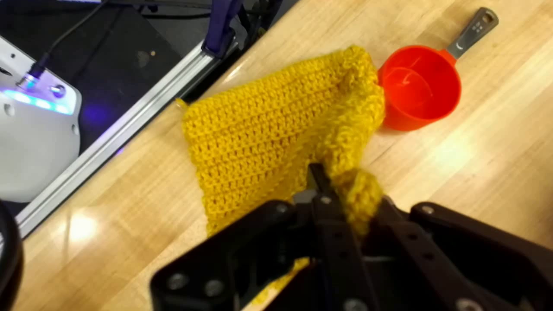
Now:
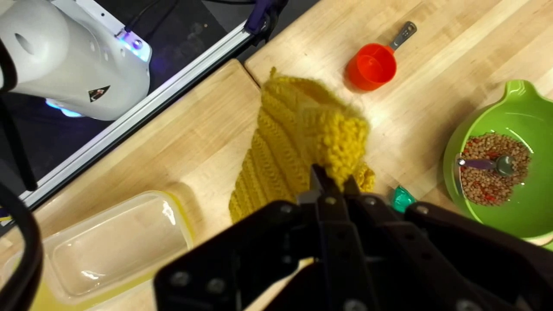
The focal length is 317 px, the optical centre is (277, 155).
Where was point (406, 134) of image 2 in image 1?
[494, 205]
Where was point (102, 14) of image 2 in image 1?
[12, 55]
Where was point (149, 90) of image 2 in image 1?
[77, 156]
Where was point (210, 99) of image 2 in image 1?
[142, 169]
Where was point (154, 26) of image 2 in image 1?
[83, 62]
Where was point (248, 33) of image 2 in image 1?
[210, 57]
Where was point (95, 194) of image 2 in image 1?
out of view
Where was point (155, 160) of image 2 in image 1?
[62, 276]
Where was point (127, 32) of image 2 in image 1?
[35, 76]
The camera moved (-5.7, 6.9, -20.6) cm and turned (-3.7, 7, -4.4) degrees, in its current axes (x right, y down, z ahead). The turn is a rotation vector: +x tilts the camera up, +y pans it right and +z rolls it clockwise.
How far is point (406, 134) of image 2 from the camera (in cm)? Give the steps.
Same point in image 1: (494, 205)
Lens distortion: small
With the camera's turn undone = (494, 205) rotated by (3.7, -7, 4.4) degrees = (436, 195)
Disparity in y = 195 - 134 = 61 px
Pixels from centre = 195 - 155 = 40 px
Depth = (focal length * move down - pixels from centre * move ahead) / disparity = (317 * 6.9 - 40 * (-20.6)) / 61 = (2187.3 - (-824)) / 61 = 3011.3 / 61 = 49.4 cm
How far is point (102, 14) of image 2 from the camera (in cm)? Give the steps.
Same point in image 1: (12, 55)
Lens distortion: small
With the camera's turn undone = (12, 55) rotated by (3.7, -7, 4.4) degrees = (-59, -7)
Disparity in x = -59 - 102 = -161 px
Pixels from centre = -59 - 277 = -336 px
Depth = (focal length * move right - pixels from centre * move ahead) / disparity = (317 * (-5.7) - (-336) * (-20.6)) / (-161) = (-1806.9 - 6921.6) / (-161) = -8728.5 / (-161) = 54.2 cm
